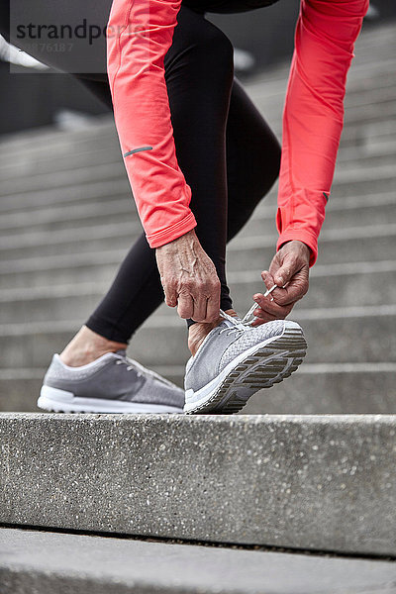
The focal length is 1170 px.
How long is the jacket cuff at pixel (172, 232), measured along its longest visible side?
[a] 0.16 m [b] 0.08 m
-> b
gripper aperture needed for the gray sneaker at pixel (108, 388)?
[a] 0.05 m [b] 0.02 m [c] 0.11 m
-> c
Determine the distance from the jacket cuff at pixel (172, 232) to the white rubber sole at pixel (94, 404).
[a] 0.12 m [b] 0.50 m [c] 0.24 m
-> b
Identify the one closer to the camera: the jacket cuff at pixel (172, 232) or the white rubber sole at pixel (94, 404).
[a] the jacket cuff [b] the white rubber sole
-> a
